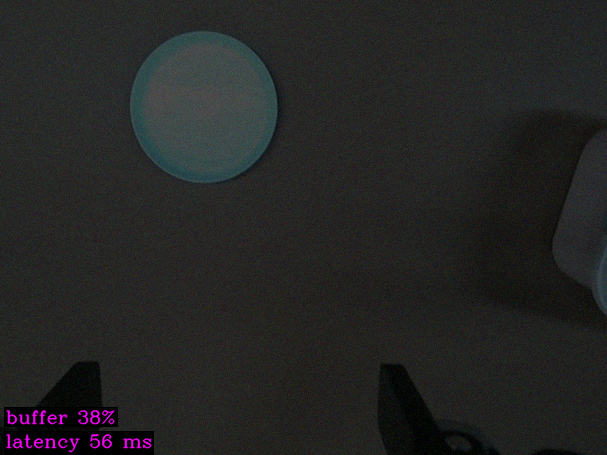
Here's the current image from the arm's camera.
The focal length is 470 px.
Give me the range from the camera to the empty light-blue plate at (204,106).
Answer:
About 59.5 centimeters from the camera.
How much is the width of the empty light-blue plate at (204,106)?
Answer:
Close to 18.7 centimeters.
